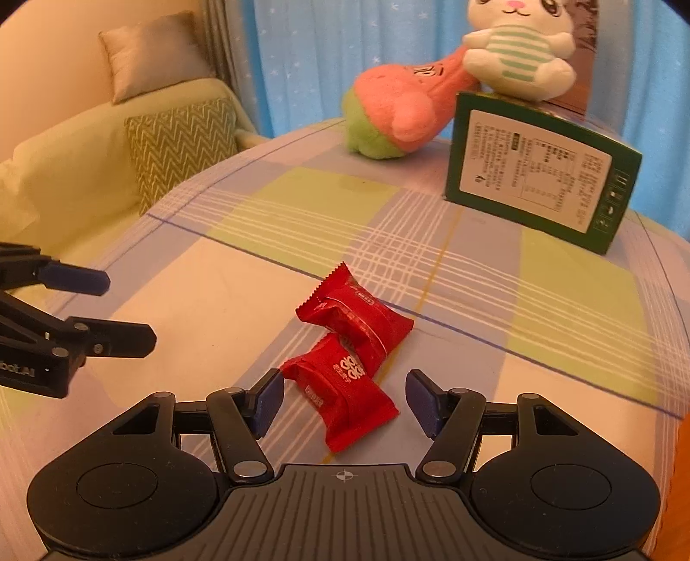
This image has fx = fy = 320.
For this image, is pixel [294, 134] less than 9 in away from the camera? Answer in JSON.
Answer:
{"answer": false}
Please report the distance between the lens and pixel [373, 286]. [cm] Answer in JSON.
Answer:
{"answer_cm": 24.4}
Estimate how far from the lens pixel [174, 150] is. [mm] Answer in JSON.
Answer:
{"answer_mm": 885}
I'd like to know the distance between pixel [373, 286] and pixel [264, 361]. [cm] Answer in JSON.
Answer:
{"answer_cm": 9.8}
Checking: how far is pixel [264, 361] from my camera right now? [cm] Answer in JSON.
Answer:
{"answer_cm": 20.1}
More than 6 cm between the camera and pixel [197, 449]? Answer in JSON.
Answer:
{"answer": true}
